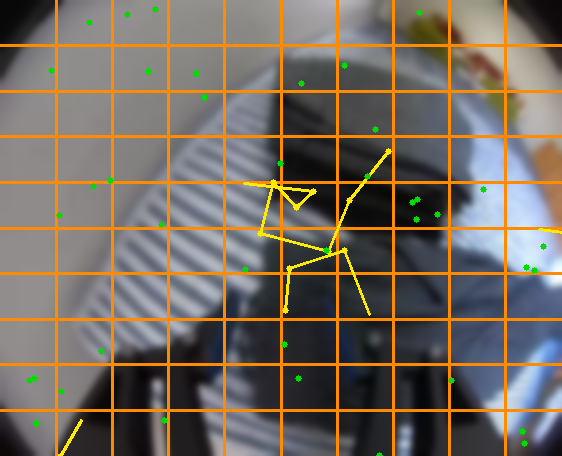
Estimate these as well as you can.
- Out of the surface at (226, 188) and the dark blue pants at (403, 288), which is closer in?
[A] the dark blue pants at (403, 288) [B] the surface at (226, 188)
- A
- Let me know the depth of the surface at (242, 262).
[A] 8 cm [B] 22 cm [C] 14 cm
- B
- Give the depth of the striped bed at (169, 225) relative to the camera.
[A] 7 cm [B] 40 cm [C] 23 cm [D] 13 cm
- C
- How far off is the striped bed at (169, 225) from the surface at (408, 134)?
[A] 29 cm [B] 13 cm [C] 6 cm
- A
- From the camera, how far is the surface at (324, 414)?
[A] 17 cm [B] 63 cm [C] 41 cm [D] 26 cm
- A
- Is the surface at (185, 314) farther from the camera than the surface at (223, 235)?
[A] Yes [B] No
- B
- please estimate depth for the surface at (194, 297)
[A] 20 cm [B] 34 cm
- A
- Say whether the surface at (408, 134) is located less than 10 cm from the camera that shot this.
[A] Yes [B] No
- B
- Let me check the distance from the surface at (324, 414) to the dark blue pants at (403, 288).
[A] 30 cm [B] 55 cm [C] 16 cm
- C
